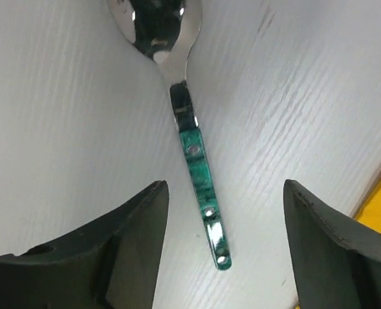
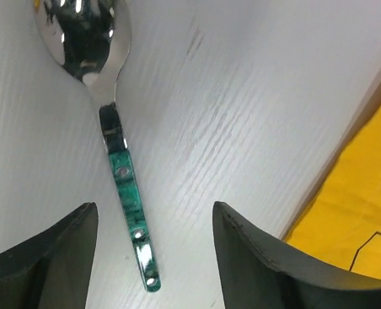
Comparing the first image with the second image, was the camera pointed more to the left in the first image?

Yes.

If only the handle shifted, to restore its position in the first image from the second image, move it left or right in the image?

Right.

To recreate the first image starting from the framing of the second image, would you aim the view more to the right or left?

Left.

